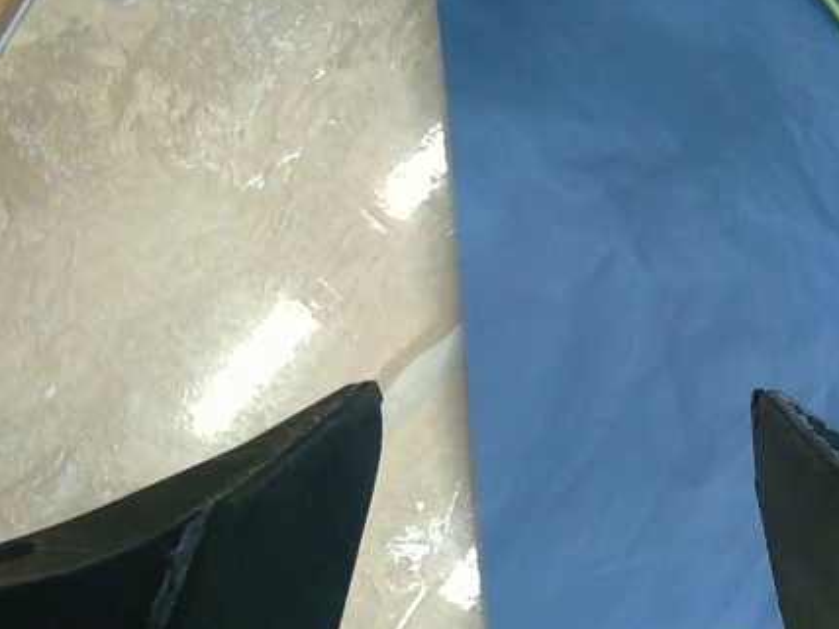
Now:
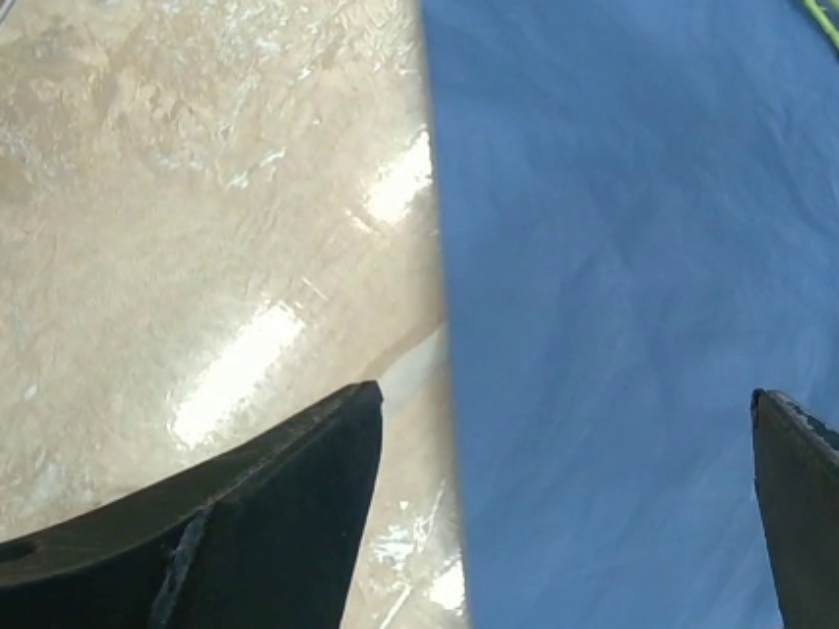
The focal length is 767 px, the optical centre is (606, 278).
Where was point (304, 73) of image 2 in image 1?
[320, 73]
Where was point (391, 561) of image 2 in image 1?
[407, 562]
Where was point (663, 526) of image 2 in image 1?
[680, 528]
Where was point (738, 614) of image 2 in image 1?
[755, 615]
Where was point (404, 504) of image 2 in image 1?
[421, 505]
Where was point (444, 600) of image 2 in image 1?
[460, 601]
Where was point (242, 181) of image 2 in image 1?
[258, 181]
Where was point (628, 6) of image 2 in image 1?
[644, 4]
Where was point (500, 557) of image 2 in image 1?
[517, 559]
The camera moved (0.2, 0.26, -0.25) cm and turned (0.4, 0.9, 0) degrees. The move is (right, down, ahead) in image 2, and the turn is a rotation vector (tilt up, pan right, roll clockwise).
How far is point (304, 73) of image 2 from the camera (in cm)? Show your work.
In image 1: (320, 73)
Lens distortion: small
Corrected for the turn = (320, 73) rotated by (-0.4, -0.9, 0) degrees = (307, 78)
Disparity in y = 78 - 73 = 5 px, too small to triangulate
Depth ≈ 32.9 cm
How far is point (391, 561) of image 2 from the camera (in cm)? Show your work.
In image 1: (407, 562)
Lens distortion: small
Corrected for the turn = (407, 562) rotated by (-0.4, -0.9, 0) degrees = (394, 569)
Disparity in y = 569 - 561 = 8 px, too small to triangulate
Depth ≈ 33.2 cm
